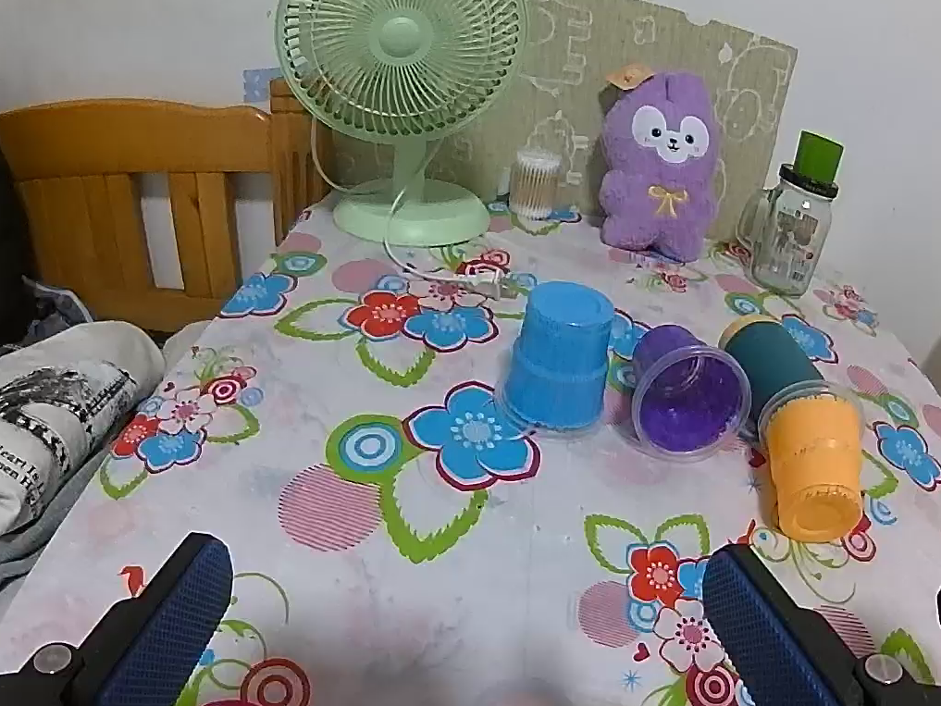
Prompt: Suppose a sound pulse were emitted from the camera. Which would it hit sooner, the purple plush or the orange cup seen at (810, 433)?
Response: the orange cup

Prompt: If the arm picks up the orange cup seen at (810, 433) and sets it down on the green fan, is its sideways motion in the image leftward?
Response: yes

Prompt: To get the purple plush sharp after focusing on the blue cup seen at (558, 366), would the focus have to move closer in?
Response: no

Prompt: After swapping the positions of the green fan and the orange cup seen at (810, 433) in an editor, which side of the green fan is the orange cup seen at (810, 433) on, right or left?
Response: left

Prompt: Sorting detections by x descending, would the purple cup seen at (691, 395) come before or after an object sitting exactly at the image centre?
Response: before

